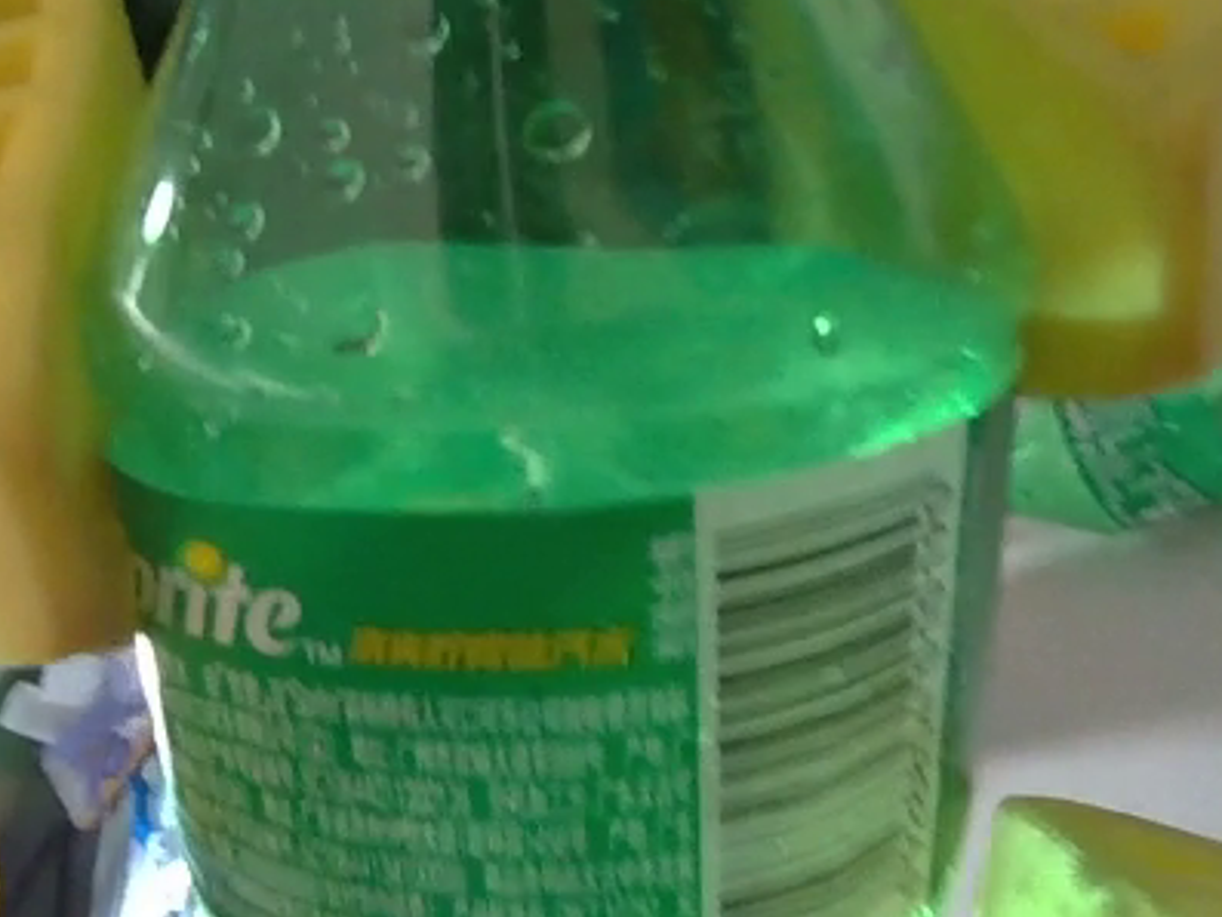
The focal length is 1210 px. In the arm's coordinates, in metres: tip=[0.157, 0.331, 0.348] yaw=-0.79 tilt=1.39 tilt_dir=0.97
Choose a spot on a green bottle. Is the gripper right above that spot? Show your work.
Green bottle: pixel (592, 416)
Spot straight below the gripper: (485, 850)
Offset right in the image ≈ 0.040 m
Offset up in the image ≈ -0.008 m, ignoring height (the point only appears above the landing spot because of the viewpoint)
Image right, in the arm's axes = (cos(yaw), sin(yaw)) = (cos(-0.79), sin(-0.79)) = (0.704, -0.710)
Image up, in the arm's axes = (-sin(yaw), cos(yaw)) = (0.710, 0.704)
Move = offset right · image right + offset up · image up = 0.040 · (0.704, -0.710) + (-0.008) · (0.710, 0.704) = (0.022, -0.034) m
Goal = tip + move = (0.157, 0.331) + (0.022, -0.034) = (0.179, 0.297) m
Length of the move = √(0.022² + (-0.034)²) = 0.040 m
Lined up (within 0.02 m)? 0.040 ≥ 0.02, so no
